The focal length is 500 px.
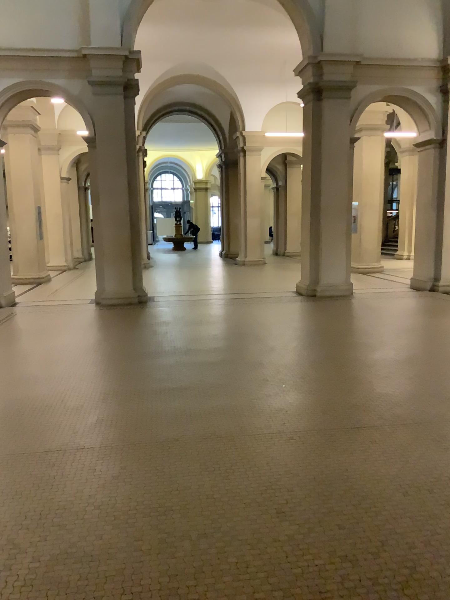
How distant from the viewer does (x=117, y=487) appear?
2908 millimetres

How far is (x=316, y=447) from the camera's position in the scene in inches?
134

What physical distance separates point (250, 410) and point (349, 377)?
1.19 metres

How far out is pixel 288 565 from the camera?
7.40ft

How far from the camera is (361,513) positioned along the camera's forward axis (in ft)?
8.61

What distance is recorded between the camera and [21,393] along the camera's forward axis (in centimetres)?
445

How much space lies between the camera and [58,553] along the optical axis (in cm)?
234

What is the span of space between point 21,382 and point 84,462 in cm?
184

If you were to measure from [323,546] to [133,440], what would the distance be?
162 centimetres

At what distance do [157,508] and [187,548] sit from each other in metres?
0.38

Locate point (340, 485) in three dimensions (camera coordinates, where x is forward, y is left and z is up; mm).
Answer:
(2910, -678, -1122)

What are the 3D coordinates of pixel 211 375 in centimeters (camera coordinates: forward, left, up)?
(488, 13, -80)

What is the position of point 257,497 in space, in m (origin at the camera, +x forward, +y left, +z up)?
(2.81, -0.19, -1.15)

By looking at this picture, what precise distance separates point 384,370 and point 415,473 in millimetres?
1925

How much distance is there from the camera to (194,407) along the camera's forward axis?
13.6ft

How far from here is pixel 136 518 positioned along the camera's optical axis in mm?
2611

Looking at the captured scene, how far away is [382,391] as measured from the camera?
4383mm
